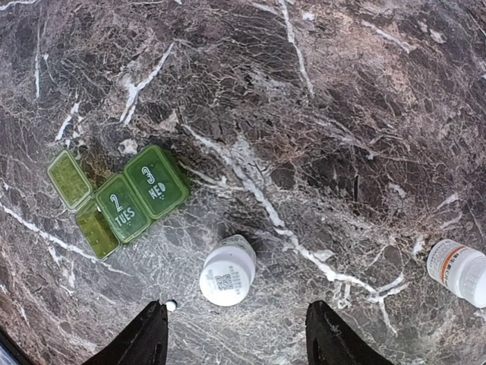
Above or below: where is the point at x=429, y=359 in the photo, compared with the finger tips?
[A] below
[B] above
[A] below

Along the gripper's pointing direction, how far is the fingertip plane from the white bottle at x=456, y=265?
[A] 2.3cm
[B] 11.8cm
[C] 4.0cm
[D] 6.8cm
[A] 2.3cm

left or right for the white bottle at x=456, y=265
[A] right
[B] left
[A] right

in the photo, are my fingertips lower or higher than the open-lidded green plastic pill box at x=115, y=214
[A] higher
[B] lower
[B] lower

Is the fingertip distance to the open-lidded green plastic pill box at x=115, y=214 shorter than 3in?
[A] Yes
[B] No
[B] No

